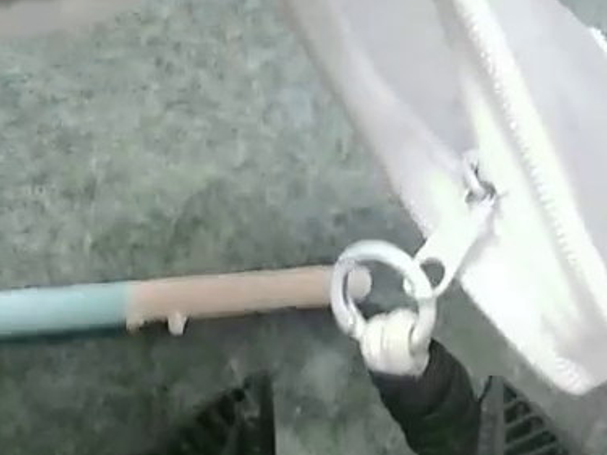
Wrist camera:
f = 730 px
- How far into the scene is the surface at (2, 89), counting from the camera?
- Around 25.1 cm.
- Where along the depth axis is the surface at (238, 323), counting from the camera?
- Around 23.0 cm.
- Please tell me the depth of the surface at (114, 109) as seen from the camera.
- Around 25.8 cm.
